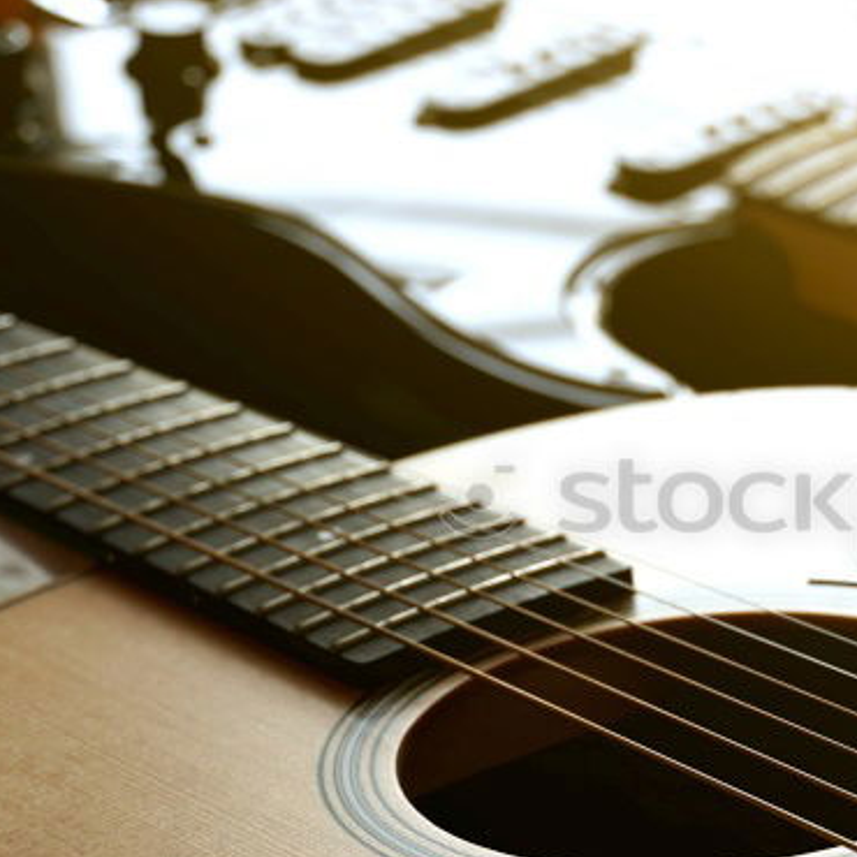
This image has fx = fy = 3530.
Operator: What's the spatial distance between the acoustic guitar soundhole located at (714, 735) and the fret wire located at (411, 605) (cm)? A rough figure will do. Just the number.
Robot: 7
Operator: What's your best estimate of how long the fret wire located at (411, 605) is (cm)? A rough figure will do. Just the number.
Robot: 5
